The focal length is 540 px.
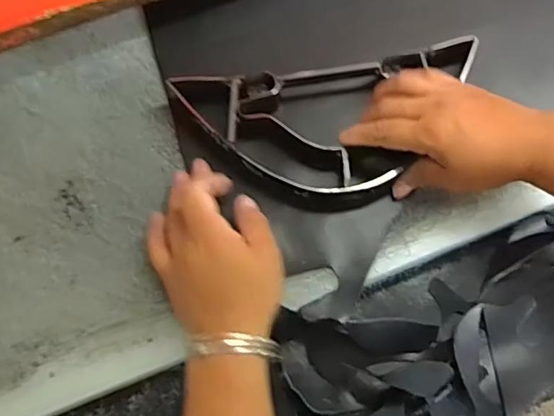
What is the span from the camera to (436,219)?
1.460 feet

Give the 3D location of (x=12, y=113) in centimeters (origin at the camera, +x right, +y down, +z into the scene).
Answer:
(-23.3, -8.5, 50.6)

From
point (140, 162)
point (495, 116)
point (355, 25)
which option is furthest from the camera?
point (355, 25)

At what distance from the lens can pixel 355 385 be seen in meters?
0.445

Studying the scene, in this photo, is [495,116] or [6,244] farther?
[6,244]

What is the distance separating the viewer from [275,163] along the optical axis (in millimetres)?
468

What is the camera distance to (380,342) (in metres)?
0.441

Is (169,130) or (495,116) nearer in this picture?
(495,116)

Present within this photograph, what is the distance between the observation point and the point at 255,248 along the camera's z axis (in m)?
0.404

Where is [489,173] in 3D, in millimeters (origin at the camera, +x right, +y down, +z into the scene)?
(158, -25, 386)

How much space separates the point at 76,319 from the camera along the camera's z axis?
448mm

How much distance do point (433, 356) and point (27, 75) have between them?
44.0 centimetres

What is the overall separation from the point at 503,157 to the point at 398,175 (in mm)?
88

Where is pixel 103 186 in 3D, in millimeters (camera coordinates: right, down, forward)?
(-146, -19, 477)

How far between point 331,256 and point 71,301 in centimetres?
21.0

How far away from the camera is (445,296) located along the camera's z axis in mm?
459

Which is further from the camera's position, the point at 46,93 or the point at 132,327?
the point at 46,93

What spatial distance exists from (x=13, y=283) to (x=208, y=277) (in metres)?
0.175

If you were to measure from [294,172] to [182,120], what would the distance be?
11.3 centimetres

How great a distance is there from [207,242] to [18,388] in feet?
0.616

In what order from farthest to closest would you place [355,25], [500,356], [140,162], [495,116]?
[355,25], [140,162], [500,356], [495,116]

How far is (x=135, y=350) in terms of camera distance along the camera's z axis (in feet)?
1.430

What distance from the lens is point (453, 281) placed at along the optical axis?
1.513ft
